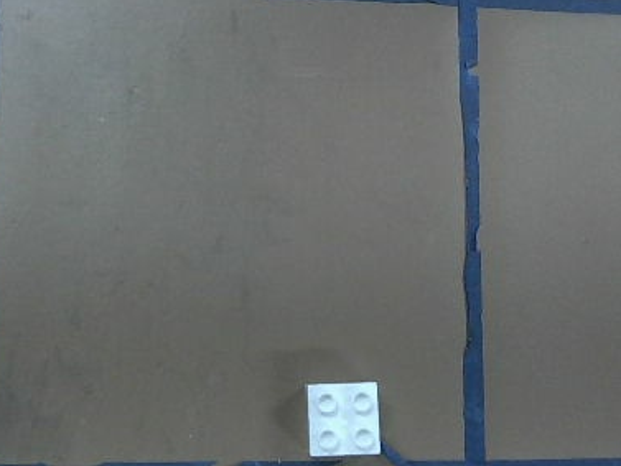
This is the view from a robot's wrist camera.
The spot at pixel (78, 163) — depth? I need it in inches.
14.4

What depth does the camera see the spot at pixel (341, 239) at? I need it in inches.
14.7

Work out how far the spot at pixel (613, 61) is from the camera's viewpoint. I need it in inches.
16.0

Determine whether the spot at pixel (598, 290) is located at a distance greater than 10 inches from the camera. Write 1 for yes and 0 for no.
1

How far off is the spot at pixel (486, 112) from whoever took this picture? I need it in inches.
15.5

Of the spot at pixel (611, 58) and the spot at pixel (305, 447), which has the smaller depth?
spot at pixel (305, 447)

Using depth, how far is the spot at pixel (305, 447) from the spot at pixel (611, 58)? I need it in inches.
10.0

